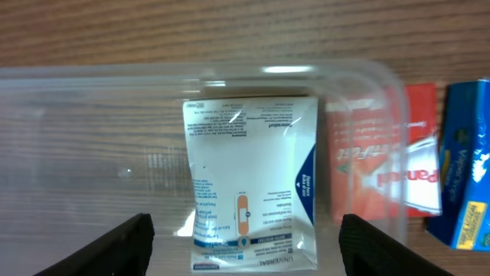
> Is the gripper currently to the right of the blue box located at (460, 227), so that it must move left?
No.
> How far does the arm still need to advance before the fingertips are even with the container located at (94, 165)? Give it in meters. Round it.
0.10 m.
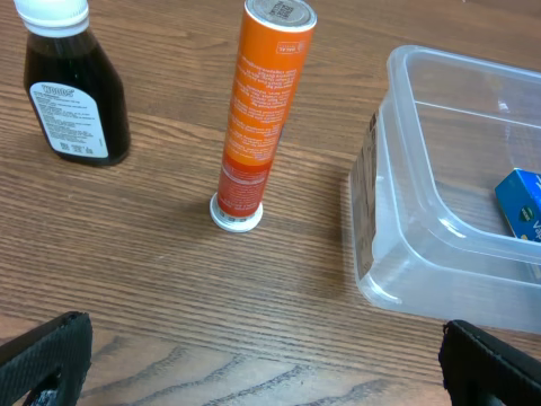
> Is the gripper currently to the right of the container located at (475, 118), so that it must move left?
No.
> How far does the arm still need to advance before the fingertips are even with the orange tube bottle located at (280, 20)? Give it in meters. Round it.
0.07 m.
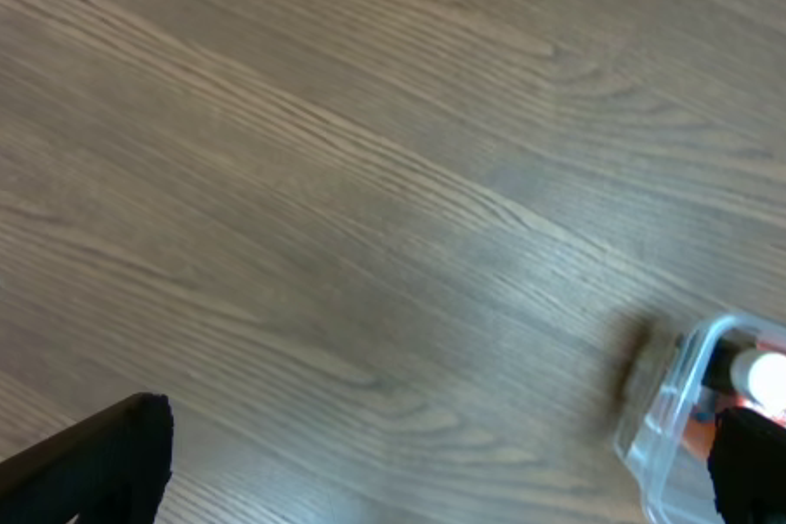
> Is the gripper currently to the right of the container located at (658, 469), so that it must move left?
No.
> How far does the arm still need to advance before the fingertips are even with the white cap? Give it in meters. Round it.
0.17 m.
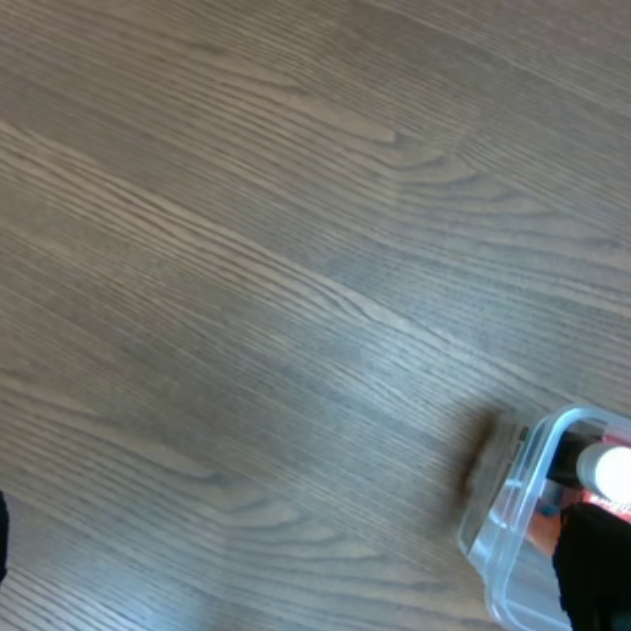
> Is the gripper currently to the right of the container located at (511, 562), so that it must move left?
No.
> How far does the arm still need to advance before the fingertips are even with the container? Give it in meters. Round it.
0.15 m.
